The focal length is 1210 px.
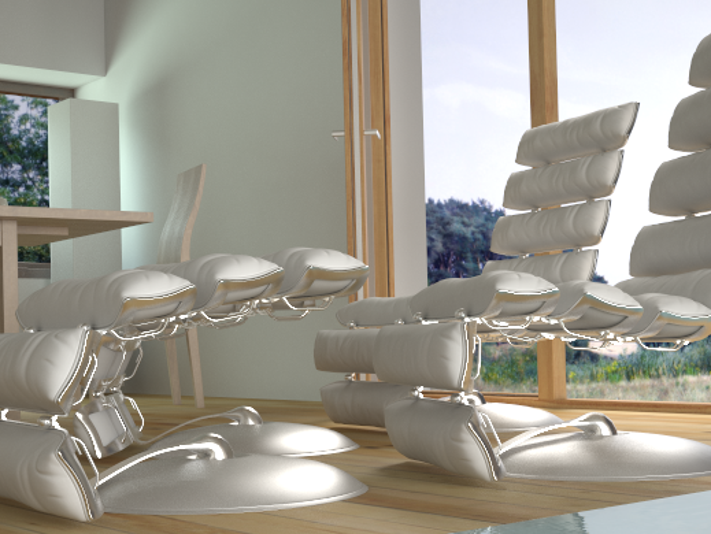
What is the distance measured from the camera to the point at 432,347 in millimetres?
2196

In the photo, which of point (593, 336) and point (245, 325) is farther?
point (245, 325)

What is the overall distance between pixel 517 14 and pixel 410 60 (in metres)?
15.6

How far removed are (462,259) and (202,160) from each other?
13.9m

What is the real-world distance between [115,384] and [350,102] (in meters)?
1.62

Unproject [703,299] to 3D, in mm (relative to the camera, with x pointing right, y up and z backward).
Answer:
(663, -62, -2310)

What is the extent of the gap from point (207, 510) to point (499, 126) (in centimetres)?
1860

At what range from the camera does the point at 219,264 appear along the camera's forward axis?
1.96 metres

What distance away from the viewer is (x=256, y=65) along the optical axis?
5724 millimetres

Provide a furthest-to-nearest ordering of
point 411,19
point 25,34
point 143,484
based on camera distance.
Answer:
point 25,34, point 411,19, point 143,484

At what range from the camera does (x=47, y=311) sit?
7.04 feet

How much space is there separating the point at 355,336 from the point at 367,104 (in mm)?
1481

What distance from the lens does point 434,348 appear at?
2183mm

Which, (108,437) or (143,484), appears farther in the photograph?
(108,437)

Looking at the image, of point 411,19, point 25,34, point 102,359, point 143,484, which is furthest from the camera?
point 25,34

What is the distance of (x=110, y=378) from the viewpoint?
2949mm

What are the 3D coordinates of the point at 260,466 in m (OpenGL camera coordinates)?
(-0.16, -0.35, -2.10)

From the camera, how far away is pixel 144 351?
653cm

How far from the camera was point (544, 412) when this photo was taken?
3585mm

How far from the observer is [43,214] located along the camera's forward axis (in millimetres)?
4238

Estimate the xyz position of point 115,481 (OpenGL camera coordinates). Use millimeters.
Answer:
(-411, -367, -2071)

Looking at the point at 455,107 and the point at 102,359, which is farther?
the point at 455,107

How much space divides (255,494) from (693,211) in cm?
128
